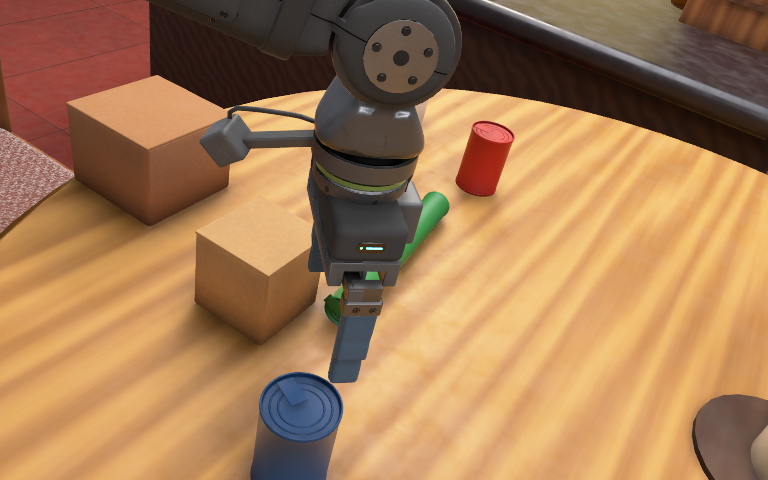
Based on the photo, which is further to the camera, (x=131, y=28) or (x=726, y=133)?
(x=131, y=28)

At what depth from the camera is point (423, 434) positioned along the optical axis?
0.586m

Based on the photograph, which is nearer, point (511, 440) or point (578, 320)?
point (511, 440)

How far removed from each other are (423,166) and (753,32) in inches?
40.89

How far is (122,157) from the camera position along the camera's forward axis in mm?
704

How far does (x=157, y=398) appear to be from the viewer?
561 mm

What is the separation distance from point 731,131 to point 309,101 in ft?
2.751

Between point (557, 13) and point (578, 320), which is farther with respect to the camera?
point (557, 13)

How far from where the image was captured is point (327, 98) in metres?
0.405

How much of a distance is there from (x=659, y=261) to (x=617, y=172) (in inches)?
9.38

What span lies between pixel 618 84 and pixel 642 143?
8.69 inches

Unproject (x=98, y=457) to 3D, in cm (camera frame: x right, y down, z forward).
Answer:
(-22.3, 17.0, 50.8)

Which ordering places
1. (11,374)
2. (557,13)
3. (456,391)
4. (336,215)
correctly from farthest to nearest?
(557,13) > (456,391) > (11,374) > (336,215)

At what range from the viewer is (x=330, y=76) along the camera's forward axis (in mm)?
1757

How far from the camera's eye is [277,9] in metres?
0.331

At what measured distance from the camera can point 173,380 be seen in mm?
579

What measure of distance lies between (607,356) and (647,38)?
955 millimetres

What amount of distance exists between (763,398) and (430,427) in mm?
394

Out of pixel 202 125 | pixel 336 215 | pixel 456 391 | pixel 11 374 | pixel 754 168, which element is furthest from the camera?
pixel 754 168

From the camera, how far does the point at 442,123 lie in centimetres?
109.8

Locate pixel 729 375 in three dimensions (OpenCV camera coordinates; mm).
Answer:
(390, 153, 733)

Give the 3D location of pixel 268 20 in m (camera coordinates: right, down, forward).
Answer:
(-0.059, -0.113, 0.334)

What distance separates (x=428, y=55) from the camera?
1.140ft
